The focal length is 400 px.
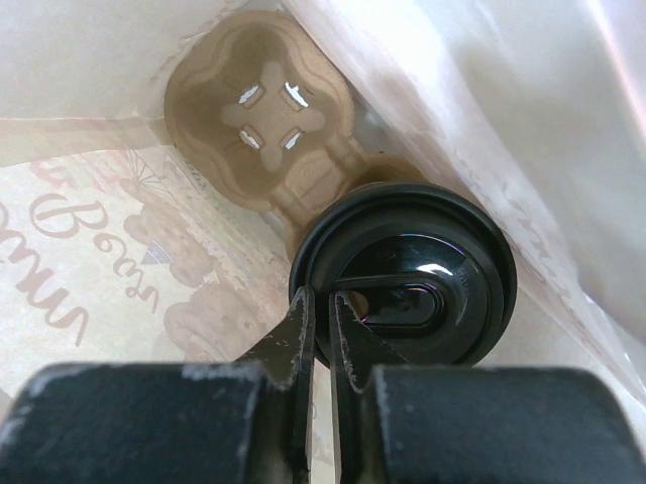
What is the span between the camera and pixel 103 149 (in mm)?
187

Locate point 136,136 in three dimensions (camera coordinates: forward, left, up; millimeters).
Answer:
(222, 108, 62)

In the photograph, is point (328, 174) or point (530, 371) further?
point (328, 174)

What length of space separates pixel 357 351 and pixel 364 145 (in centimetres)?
22.2

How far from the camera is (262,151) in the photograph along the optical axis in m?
0.290

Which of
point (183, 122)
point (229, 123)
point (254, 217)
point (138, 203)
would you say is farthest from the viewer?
point (254, 217)

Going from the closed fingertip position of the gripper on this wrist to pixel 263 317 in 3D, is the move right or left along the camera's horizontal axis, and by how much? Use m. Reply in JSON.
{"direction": "left", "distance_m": 0.031}

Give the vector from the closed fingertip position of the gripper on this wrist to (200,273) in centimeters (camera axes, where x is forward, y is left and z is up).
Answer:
(3.8, 5.8, 0.6)

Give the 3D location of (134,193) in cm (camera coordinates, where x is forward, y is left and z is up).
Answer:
(18.7, 9.1, 2.5)

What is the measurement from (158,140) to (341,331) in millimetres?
196

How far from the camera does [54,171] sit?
0.153 meters

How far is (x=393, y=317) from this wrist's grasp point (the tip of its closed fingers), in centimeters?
2.8

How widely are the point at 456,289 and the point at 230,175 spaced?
0.552 ft

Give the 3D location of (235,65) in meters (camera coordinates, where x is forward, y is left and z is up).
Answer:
(0.242, 0.056, 0.112)

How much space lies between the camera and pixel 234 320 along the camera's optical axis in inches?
7.32

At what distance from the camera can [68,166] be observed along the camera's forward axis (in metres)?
0.161

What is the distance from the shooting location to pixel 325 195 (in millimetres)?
253

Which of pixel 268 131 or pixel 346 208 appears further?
pixel 268 131

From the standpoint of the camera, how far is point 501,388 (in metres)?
0.033

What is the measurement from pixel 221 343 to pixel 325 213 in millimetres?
73

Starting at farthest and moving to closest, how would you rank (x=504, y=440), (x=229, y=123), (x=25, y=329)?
(x=229, y=123), (x=25, y=329), (x=504, y=440)

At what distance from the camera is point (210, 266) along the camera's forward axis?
0.199 meters

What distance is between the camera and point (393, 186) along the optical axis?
143mm

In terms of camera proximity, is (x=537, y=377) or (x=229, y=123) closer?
(x=537, y=377)

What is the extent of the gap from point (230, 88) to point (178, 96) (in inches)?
1.41

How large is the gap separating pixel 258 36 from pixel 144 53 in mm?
69

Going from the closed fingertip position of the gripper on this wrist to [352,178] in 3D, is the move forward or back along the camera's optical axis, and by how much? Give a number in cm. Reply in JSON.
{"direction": "forward", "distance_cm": 10.3}
